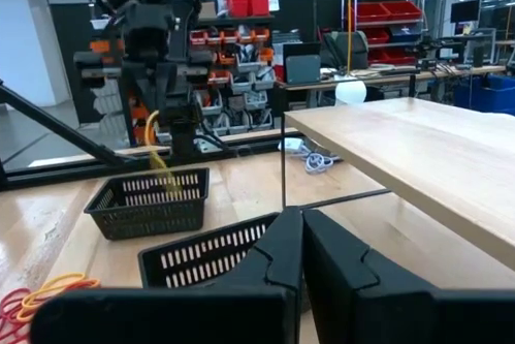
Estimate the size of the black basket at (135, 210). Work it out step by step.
Actual span ≈ 15.0 cm
Opposite edges: (85, 212), (206, 197)
Span in pixels = √((206 − 85)² + (212 − 197)²) = 122 px
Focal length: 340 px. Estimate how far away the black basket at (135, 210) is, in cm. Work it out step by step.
Depth = focal length × actual span ÷ span in pixels = 340 × 15.0 ÷ 122 = 41.8 cm
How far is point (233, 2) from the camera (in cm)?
211.1
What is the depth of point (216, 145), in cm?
73.6
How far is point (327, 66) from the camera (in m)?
2.992
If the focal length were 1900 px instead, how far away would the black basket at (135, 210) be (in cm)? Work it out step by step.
Depth = focal length × actual span ÷ span in pixels = 1900 × 15.0 ÷ 122 = 233.6 cm
